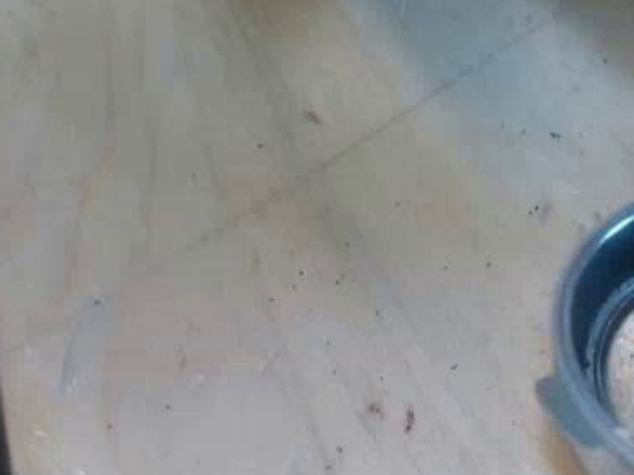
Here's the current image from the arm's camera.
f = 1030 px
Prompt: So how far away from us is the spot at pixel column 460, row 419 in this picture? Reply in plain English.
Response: The spot at pixel column 460, row 419 appears at a camera distance of 202 millimetres.

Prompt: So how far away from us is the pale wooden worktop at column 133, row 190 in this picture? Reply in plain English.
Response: The pale wooden worktop at column 133, row 190 appears at a camera distance of 236 millimetres.

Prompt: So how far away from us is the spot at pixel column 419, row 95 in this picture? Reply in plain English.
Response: The spot at pixel column 419, row 95 appears at a camera distance of 242 millimetres.

